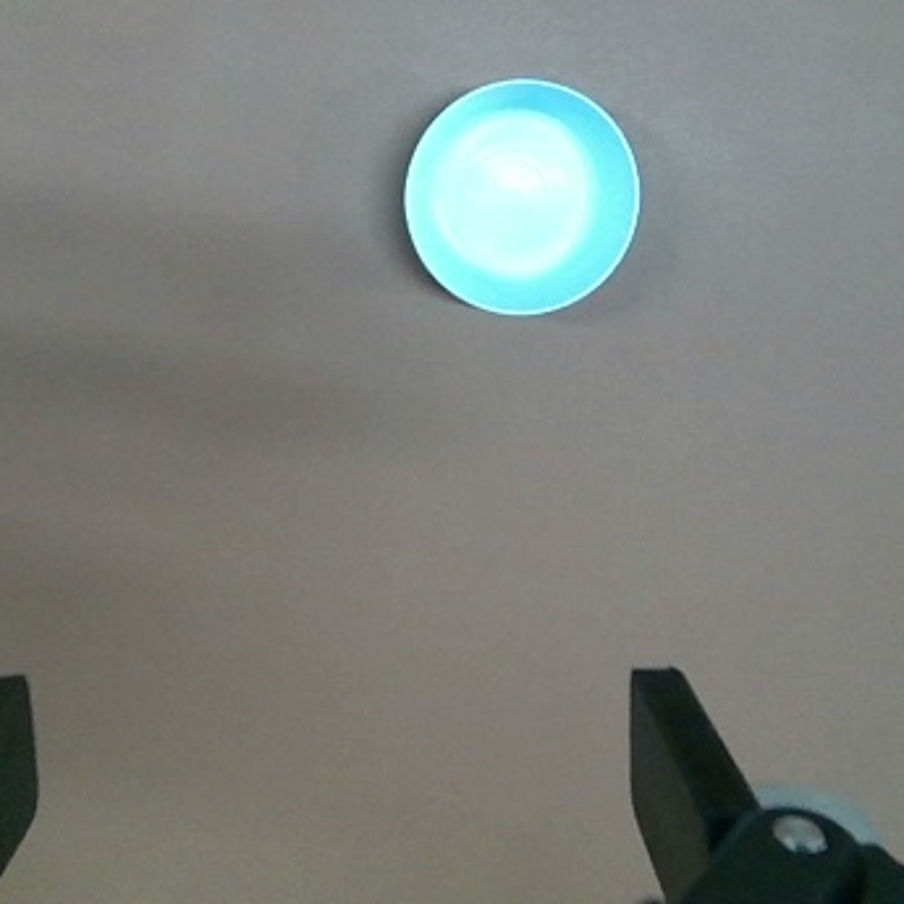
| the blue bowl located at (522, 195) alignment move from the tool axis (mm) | right by 82 / up by 82 |
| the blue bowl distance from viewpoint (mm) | 553 |
